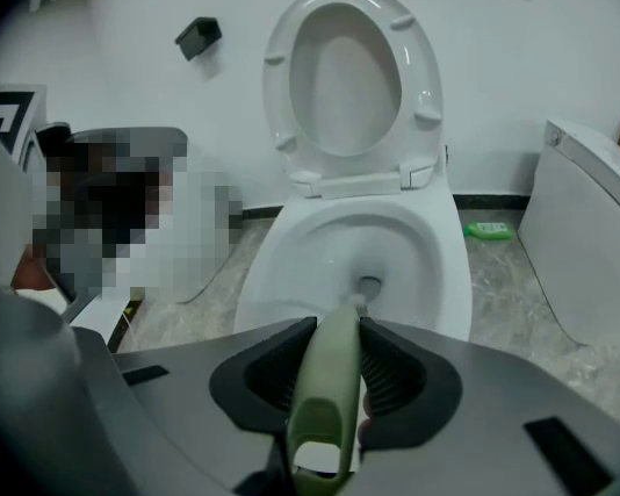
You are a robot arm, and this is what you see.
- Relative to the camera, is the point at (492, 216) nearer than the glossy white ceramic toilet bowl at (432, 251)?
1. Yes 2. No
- 2
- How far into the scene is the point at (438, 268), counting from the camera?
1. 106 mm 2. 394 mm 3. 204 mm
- 3
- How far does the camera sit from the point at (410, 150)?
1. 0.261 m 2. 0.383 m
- 1
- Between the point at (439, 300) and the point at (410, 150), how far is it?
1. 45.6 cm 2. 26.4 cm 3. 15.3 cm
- 2
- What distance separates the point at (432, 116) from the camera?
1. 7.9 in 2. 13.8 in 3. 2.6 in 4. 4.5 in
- 1
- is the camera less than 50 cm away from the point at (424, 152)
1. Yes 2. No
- 1
